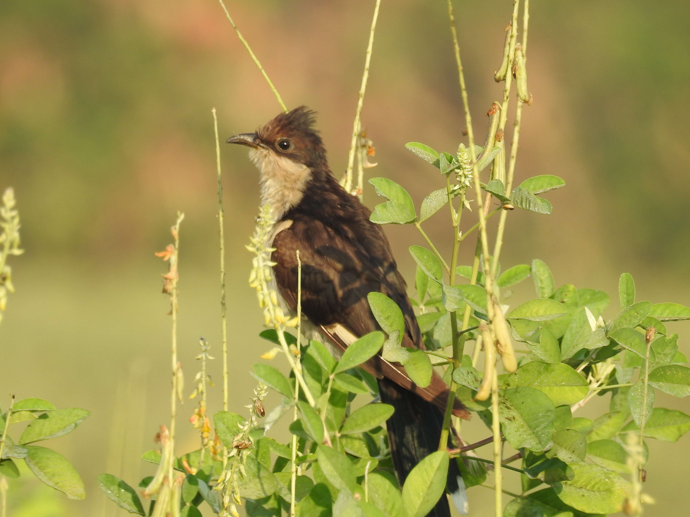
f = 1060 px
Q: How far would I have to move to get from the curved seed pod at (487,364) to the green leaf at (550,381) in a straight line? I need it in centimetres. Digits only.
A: 7.5
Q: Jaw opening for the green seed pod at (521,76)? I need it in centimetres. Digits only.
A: 0.7
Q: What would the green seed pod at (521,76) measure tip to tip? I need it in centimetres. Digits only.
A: 3.6
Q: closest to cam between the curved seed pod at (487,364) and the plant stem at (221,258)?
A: curved seed pod
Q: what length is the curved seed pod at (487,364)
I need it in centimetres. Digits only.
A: 3.6
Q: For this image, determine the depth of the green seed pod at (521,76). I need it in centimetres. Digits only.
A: 63.4
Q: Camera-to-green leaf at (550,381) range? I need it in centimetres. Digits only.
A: 58.9
